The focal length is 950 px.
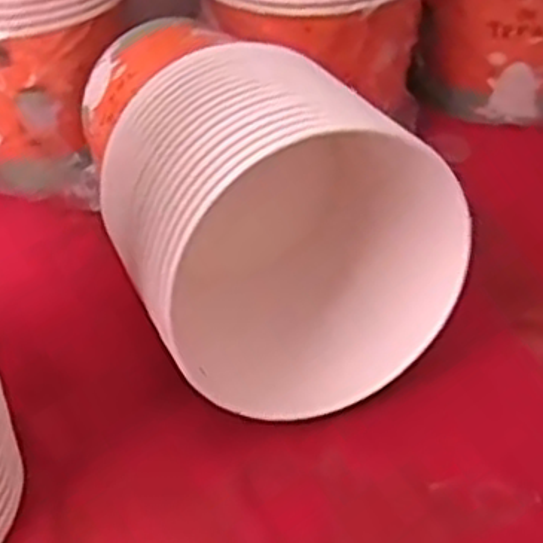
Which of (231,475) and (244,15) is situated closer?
(231,475)

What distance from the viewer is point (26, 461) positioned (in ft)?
1.637

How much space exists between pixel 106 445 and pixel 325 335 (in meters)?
0.143

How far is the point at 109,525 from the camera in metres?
0.469

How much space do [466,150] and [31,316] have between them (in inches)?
14.29

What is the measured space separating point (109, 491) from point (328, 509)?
4.41 inches

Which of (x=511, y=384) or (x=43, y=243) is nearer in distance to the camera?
(x=511, y=384)

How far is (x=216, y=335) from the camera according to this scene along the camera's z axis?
58.7 centimetres

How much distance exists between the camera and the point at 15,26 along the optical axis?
63.1 cm

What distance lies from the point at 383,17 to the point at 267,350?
0.855ft

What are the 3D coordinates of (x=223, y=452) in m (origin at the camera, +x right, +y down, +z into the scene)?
(-0.025, 0.096, 0.499)

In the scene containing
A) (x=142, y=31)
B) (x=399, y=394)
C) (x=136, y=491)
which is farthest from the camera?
(x=142, y=31)

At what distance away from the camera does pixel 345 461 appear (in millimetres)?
501

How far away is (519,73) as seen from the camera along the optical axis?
29.71 inches

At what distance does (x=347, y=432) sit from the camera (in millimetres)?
517

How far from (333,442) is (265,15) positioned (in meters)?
0.315

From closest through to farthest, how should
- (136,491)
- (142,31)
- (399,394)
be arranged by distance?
(136,491), (399,394), (142,31)

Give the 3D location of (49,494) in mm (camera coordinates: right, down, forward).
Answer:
(-114, 114, 482)

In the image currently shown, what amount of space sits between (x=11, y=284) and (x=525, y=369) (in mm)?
322

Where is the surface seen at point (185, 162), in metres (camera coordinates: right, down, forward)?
(-0.043, -0.054, 0.471)

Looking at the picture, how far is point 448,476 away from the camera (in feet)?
1.624

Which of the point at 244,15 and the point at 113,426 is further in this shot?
the point at 244,15

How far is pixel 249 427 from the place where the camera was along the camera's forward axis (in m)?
0.510
